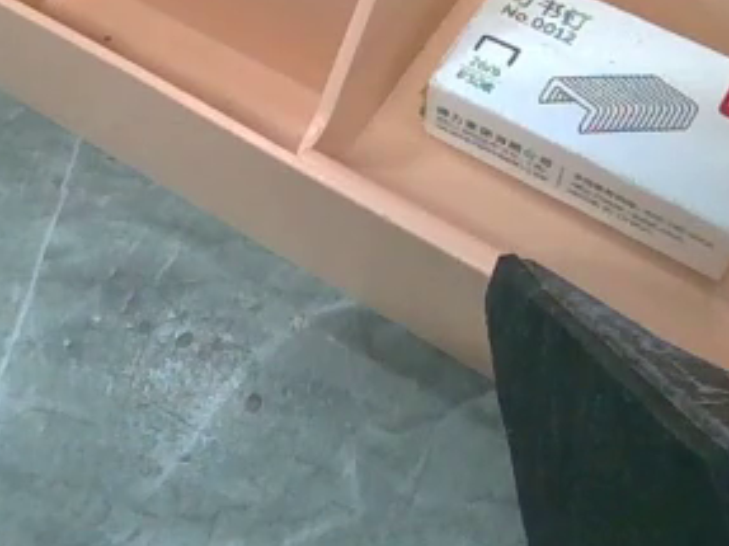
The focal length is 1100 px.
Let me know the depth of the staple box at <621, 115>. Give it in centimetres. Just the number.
17.8
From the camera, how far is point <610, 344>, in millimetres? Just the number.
115
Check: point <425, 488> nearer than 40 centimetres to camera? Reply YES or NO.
YES
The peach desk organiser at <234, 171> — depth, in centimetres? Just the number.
19.2
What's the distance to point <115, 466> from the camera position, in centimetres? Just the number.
19.8
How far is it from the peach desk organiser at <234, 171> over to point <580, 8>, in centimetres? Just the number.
6.5
